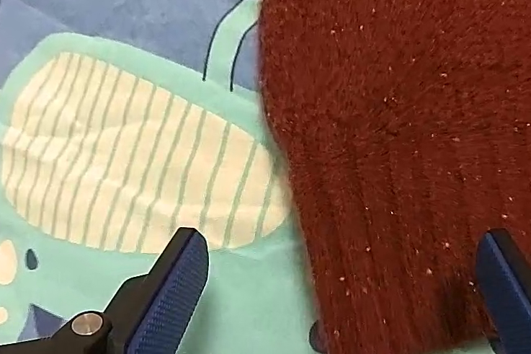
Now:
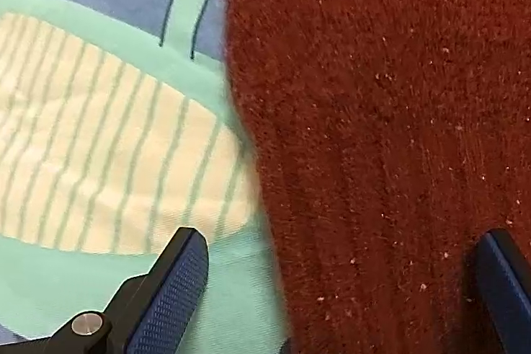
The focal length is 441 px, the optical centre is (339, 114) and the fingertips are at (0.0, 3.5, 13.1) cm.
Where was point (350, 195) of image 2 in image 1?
[364, 195]
